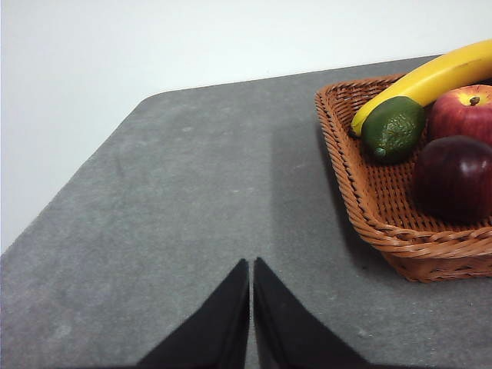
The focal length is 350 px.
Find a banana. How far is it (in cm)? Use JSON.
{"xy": [465, 65], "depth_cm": 36.0}
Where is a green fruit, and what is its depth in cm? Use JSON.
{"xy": [393, 126], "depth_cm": 32.9}
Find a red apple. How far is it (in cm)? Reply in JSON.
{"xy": [462, 111], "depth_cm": 29.7}
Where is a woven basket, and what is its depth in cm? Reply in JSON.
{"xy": [427, 249], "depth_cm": 19.6}
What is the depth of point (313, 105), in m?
0.552
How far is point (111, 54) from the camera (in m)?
0.698
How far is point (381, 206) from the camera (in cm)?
30.6
